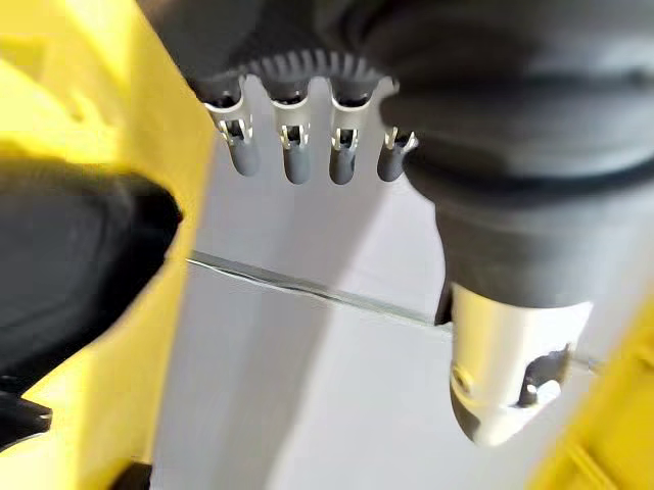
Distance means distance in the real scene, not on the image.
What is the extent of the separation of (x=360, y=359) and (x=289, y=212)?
412mm

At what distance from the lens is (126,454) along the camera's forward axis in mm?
366

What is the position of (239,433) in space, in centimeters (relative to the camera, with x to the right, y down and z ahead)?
(-25.5, 47.0, 79.6)

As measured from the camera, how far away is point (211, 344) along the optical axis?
717 millimetres

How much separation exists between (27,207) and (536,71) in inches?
7.75

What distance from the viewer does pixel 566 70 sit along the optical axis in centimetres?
7.2

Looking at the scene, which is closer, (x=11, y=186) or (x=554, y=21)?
(x=554, y=21)

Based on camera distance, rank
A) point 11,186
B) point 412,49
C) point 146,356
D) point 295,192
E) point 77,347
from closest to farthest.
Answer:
point 412,49 < point 11,186 < point 77,347 < point 146,356 < point 295,192

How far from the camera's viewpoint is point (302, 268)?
27.50 inches

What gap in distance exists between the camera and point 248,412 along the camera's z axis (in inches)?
30.83

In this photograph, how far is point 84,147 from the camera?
0.598 ft

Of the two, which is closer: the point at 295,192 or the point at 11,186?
the point at 11,186

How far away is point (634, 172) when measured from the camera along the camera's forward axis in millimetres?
90

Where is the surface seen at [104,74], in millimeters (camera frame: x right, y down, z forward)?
(-139, -106, 182)

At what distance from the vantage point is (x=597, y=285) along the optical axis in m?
0.13

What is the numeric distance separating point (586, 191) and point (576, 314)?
0.229ft

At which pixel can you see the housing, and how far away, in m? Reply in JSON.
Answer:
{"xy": [73, 264], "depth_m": 0.168}

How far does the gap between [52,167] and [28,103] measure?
0.112 ft
